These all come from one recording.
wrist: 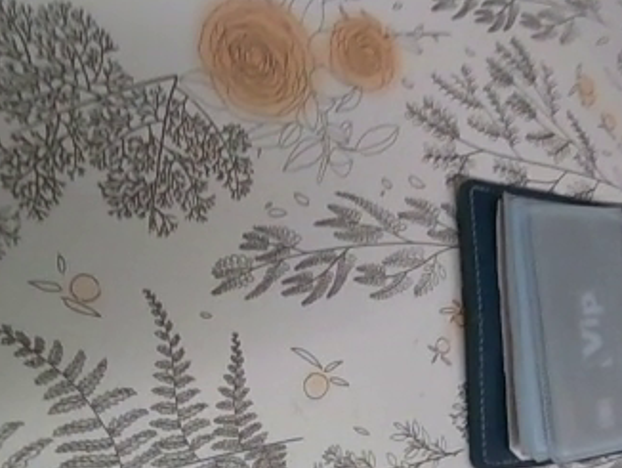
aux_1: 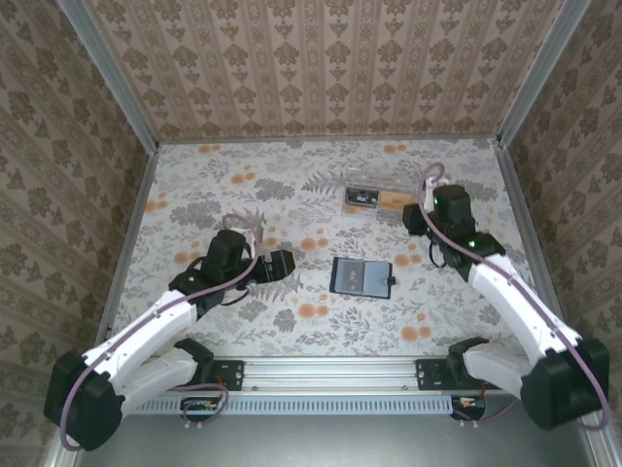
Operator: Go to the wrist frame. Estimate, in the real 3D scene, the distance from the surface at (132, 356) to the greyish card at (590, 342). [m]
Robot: approx. 0.170 metres
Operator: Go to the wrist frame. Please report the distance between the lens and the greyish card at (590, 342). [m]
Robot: approx. 0.274 metres
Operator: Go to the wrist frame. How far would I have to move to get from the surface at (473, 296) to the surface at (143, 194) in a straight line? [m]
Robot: approx. 0.119 metres
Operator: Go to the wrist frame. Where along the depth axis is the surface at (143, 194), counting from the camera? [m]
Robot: approx. 0.212 metres
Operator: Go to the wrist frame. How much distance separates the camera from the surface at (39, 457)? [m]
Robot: approx. 0.185 metres
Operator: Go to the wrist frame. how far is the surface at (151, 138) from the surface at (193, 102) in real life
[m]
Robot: approx. 0.018 metres
